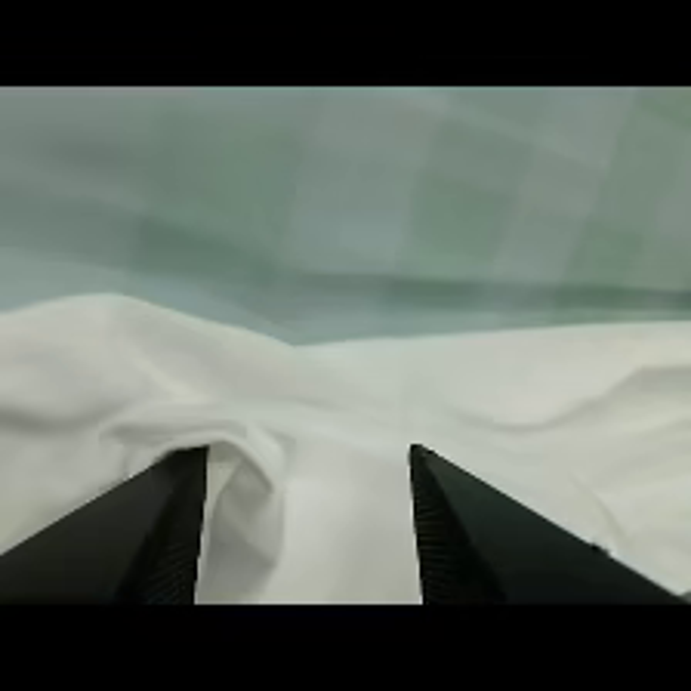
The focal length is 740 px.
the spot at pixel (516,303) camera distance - 10 in
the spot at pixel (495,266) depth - 10 in
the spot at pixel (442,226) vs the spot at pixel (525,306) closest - The spot at pixel (442,226)
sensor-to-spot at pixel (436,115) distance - 8 in
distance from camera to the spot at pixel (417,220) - 9 in
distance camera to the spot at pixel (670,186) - 11 in
